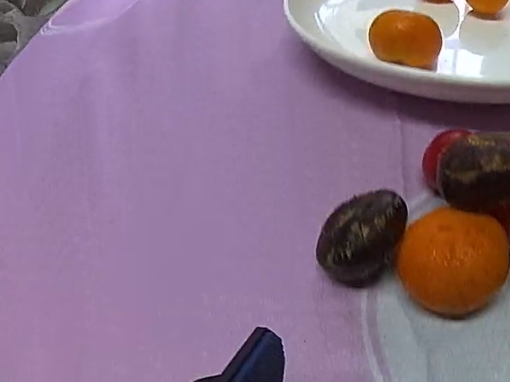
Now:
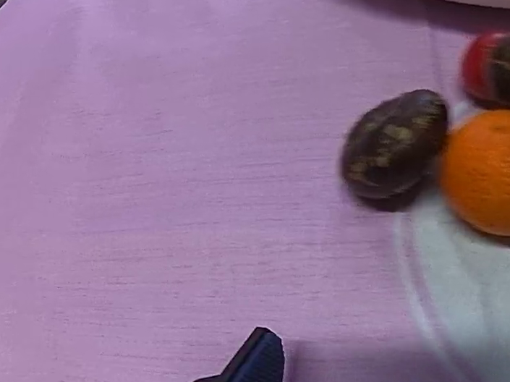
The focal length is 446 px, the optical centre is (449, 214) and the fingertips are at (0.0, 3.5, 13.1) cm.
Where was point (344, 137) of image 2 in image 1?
[322, 225]
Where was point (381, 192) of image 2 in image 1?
[349, 275]
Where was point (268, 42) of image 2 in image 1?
[262, 128]
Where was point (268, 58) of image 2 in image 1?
[261, 144]
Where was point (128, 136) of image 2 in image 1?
[139, 204]
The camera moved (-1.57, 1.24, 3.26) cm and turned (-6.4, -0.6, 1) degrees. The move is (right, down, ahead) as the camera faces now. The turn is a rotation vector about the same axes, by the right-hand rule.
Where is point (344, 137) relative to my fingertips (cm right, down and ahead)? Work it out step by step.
In image 1: (322, 225)
Lens distortion: too large to triangulate
Depth by eye ~ 16.8 cm
Right of the camera ~ -4.1 cm
Down from the camera ~ -3.0 cm
Offset = (right, down, depth) - fingertips = (-4.1, -3.0, 16.8) - (0.0, 3.5, 13.1) = (-4.1, -6.5, 3.7) cm
Between the fingers? no
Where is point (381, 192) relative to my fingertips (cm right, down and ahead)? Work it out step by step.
In image 1: (349, 275)
Lens distortion: too large to triangulate
Depth by eye ~ 13.8 cm
Right of the camera = (x - centre x) * depth / focal length = (381 - 449) * 13.8 / 446 = -2.1 cm
Down from the camera = (y - centre y) * depth / focal length = (192 - 214) * 13.8 / 446 = -0.7 cm
Offset = (right, down, depth) - fingertips = (-2.1, -0.7, 13.8) - (0.0, 3.5, 13.1) = (-2.1, -4.2, 0.7) cm
Between the fingers? no
